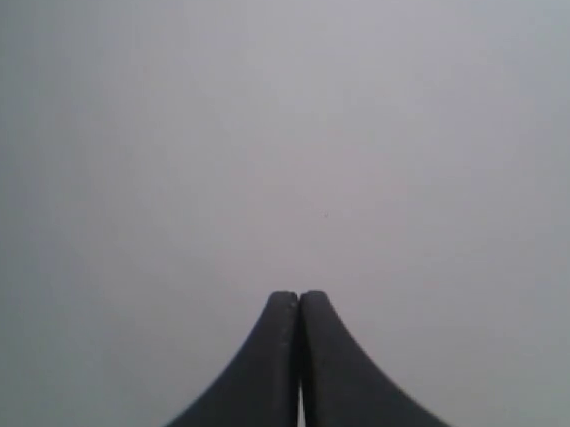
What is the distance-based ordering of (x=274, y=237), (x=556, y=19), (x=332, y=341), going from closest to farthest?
(x=332, y=341), (x=556, y=19), (x=274, y=237)

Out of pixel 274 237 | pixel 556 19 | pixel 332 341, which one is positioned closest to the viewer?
pixel 332 341

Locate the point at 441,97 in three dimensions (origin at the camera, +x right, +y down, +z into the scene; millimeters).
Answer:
(212, -157, 659)

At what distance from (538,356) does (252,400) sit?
695mm

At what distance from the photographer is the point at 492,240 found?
2.181 ft

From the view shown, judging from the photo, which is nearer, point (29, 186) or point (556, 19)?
point (556, 19)

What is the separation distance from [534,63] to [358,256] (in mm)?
346

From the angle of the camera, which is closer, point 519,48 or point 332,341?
point 332,341

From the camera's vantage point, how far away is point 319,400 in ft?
0.24

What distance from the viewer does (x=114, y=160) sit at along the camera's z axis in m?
0.80

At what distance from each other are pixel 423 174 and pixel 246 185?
26.2cm

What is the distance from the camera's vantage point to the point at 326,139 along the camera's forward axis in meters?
0.71

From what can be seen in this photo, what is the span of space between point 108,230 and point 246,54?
1.202ft

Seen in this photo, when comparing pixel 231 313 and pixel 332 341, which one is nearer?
pixel 332 341

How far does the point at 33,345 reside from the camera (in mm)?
891

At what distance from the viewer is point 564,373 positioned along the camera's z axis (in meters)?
0.65

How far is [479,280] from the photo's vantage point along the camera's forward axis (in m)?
0.68

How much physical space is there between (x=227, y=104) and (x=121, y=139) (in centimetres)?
18.8

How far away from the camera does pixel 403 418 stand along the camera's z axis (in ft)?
0.23

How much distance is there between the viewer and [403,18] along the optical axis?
649mm

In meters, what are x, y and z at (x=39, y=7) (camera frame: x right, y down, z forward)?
(-0.395, -0.332, 0.793)

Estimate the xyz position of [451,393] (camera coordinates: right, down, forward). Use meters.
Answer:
(0.232, 0.250, 0.700)

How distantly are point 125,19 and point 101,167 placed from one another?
0.773 feet
